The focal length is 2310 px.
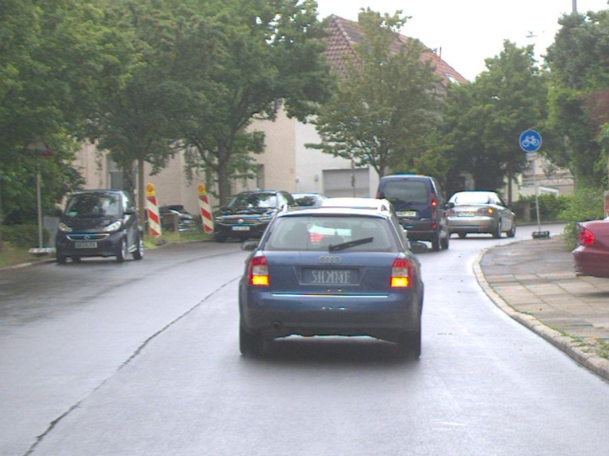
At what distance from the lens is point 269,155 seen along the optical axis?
255 feet

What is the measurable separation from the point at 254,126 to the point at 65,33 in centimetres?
2323

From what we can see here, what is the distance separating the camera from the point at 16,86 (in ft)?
155

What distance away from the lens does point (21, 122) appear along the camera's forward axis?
161ft

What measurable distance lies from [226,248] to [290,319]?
4673 centimetres

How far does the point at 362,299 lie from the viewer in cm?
2063

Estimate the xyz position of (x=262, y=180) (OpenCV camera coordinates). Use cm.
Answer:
(-140, -159, 7751)

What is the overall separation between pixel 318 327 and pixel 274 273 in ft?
2.06

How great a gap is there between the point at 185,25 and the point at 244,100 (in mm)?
7529

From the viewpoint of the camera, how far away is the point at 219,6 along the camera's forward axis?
71602mm

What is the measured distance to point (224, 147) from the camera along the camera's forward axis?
7204 centimetres

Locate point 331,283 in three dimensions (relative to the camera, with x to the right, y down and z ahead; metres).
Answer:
(0.24, 0.50, 20.54)

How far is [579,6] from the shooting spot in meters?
55.5

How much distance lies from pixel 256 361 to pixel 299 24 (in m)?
53.0

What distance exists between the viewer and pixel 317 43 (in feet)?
234

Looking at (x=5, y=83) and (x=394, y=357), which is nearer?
(x=394, y=357)

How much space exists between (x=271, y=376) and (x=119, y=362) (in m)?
2.03

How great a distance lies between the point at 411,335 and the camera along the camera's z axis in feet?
68.1

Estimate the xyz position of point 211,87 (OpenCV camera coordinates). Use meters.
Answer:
(-2.57, -3.82, 63.53)
